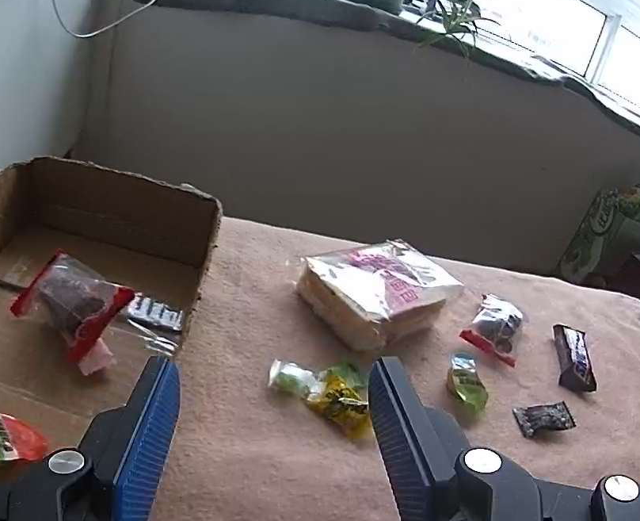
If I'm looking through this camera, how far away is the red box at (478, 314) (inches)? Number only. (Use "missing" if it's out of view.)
missing
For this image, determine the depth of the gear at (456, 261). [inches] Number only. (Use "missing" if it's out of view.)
missing
